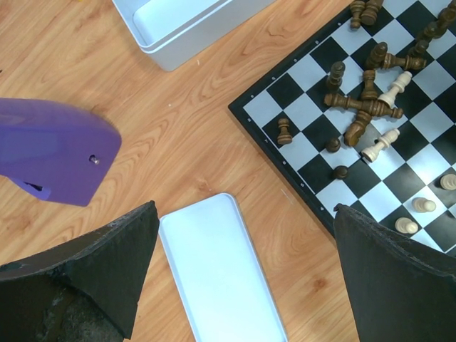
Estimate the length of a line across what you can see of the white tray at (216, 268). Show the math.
True span ≈ 10.2 cm
Edges: (180, 294), (259, 265)
Apparent span = √((259 − 180)² + (294 − 265)²) = 84 px
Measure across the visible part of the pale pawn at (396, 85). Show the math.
True span ≈ 4.0 cm
Edges: (385, 102), (407, 71)
Apparent span = √((407 − 385)² + (102 − 71)²) = 38 px
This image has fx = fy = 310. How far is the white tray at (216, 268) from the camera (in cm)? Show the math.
Depth = focal length × true span ÷ apparent span = 310 × 10.2 ÷ 84 = 37.6 cm
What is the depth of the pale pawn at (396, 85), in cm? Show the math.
Depth = focal length × true span ÷ apparent span = 310 × 4.0 ÷ 38 = 32.6 cm
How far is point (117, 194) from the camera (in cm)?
39.1
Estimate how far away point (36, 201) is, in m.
0.408
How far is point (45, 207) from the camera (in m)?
0.405
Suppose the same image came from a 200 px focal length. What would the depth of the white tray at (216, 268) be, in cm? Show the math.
Depth = focal length × true span ÷ apparent span = 200 × 10.2 ÷ 84 = 24.3 cm
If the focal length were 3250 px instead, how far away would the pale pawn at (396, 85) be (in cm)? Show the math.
Depth = focal length × true span ÷ apparent span = 3250 × 4.0 ÷ 38 = 342.1 cm
